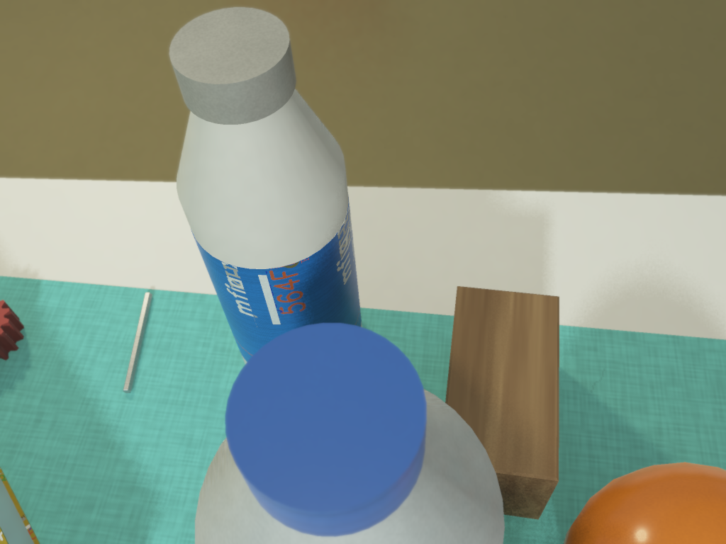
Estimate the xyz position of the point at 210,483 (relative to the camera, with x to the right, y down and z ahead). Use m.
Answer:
(-0.031, 0.043, 0.145)

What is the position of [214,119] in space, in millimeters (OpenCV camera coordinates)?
(-37, -38, 179)

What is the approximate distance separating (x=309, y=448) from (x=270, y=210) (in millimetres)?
104

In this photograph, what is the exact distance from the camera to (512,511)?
9.87 inches

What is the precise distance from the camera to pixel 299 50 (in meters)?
1.530

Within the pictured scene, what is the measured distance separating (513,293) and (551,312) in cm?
1.5

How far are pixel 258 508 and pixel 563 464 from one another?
17.6cm

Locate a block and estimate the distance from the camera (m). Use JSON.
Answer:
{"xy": [510, 389], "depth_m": 0.238}

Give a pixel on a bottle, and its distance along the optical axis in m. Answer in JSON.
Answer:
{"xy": [261, 180], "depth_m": 0.191}

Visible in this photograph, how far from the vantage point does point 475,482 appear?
5.42 inches

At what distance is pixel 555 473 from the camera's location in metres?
0.221

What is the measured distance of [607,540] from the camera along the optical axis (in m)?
0.194

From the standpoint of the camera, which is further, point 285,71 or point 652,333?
point 652,333

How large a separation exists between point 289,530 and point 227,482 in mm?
22

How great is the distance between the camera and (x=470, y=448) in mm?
145

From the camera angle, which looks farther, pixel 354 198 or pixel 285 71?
pixel 354 198

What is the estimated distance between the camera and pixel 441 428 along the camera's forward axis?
0.137 metres

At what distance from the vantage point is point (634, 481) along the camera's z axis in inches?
8.12

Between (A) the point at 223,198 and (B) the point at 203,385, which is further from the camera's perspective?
(B) the point at 203,385
